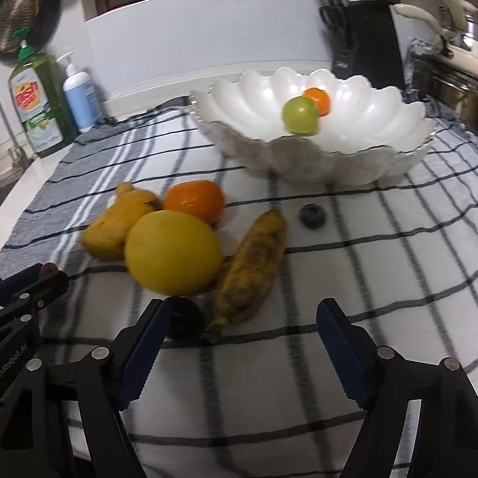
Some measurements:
Prompt: Which is smaller in real life, the blueberry or the spotted banana?
Response: the blueberry

Prompt: Pretend the robot grabs the green fruit located at (301,115) and brings it to the dark round fruit located at (185,317). Does the gripper carry it left or right in the frame?
Response: left

Prompt: Does the blueberry need to move down or up in the image so that it reaches the green fruit located at (301,115)?
Response: up

Prompt: For the spotted banana located at (251,268) to reach the location of the green fruit located at (301,115), what distances along the camera's left/right, up/down and forward/back are needed?
Response: right: 6.4 centimetres, then up: 16.0 centimetres, then forward: 11.8 centimetres

